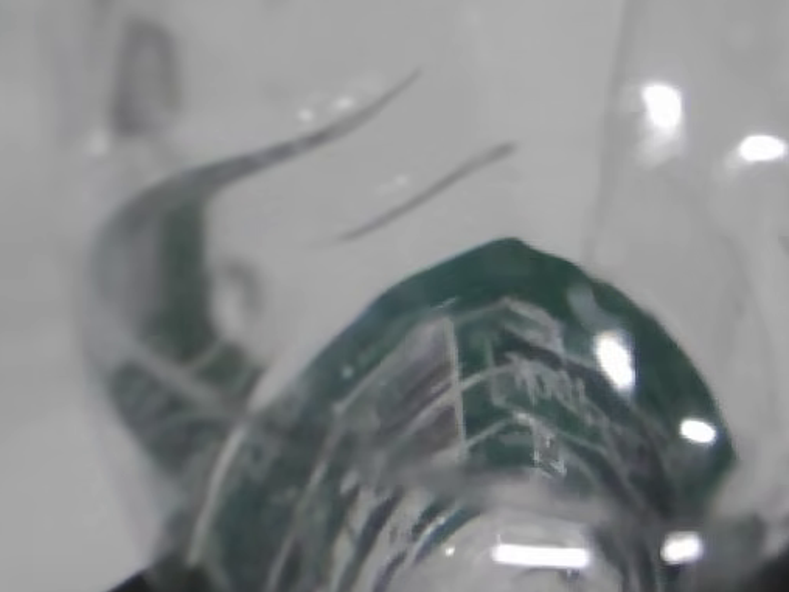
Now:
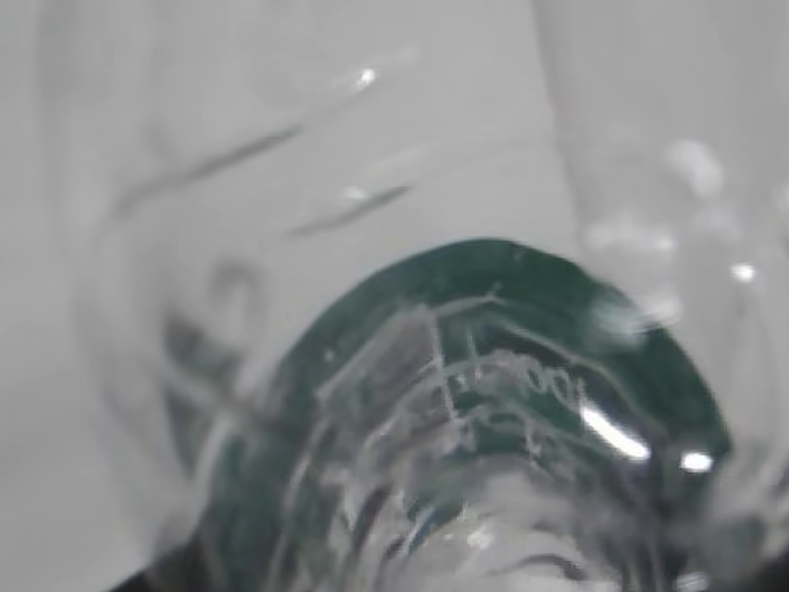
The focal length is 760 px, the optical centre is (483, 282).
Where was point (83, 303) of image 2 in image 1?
[126, 128]
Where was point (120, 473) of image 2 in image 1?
[108, 307]
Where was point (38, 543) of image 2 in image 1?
[7, 348]
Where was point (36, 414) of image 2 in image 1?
[45, 221]
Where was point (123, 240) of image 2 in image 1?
[185, 79]
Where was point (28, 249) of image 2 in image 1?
[90, 55]
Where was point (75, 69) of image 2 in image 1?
out of view
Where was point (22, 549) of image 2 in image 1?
out of view
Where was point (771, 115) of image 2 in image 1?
out of view
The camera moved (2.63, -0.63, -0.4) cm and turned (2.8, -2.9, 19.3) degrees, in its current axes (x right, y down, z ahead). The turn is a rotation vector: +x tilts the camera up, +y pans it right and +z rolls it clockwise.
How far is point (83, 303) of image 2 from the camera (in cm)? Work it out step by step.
Same point in image 1: (126, 128)
Lens distortion: small
Without the rotation = (126, 128) rotated by (-2.8, 2.9, -19.3) degrees = (149, 285)
Disparity in x = 149 - 83 = 66 px
Pixels from centre = 149 - 483 = -334 px
Depth = (focal length * move right - pixels from centre * move ahead) / disparity = (760 * 2.63 - (-334) * (-0.4)) / 66 = (1998.8 - 133.6) / 66 = 1865.2 / 66 = 28.3 cm
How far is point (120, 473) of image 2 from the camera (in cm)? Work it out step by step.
Same point in image 1: (108, 307)
Lens distortion: small
Without the rotation = (108, 307) rotated by (-2.8, 2.9, -19.3) degrees = (186, 457)
Disparity in x = 186 - 120 = 66 px
Pixels from centre = 186 - 483 = -297 px
Depth = (focal length * move right - pixels from centre * move ahead) / disparity = (760 * 2.63 - (-297) * (-0.4)) / 66 = (1998.8 - 118.8) / 66 = 1880 / 66 = 28.5 cm
